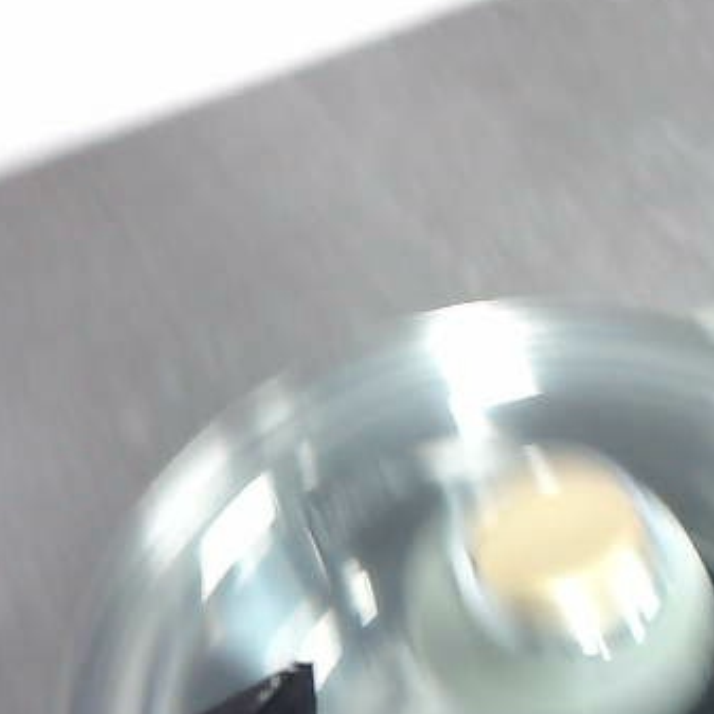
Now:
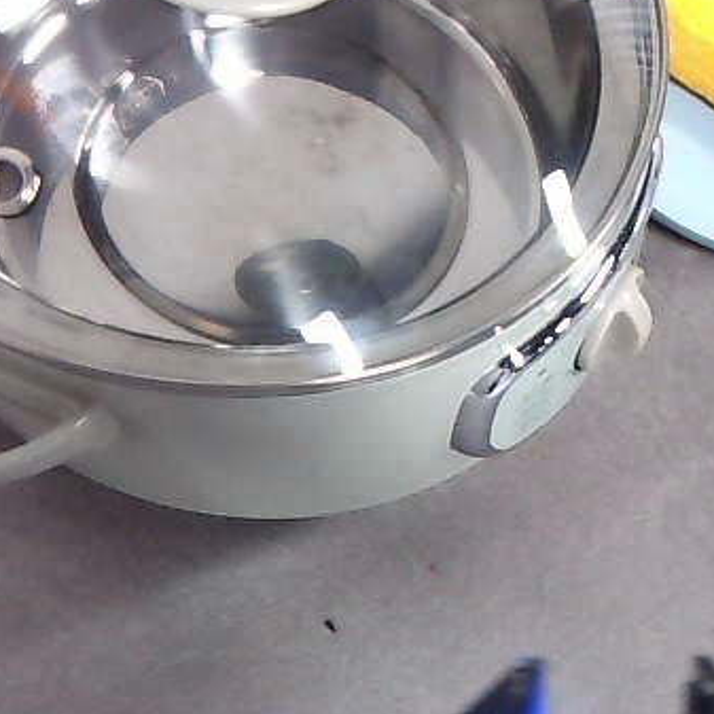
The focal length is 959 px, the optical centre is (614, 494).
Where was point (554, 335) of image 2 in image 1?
out of view
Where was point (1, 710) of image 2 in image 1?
out of view
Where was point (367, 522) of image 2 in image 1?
out of view
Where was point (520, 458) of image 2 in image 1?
out of view
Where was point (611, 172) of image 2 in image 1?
out of view
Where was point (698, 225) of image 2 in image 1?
out of view
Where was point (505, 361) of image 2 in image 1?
out of view
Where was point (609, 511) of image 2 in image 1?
out of view
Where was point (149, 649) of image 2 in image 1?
out of view
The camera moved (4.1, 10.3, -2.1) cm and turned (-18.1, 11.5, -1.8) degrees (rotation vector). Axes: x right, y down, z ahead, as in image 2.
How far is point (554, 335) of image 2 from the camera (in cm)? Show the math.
Match in image 1: out of view, so can't triangulate
Depth by eye ≈ 28.8 cm
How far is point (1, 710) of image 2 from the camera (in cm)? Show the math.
Match in image 1: out of view, so can't triangulate
Depth by eye ≈ 33.4 cm
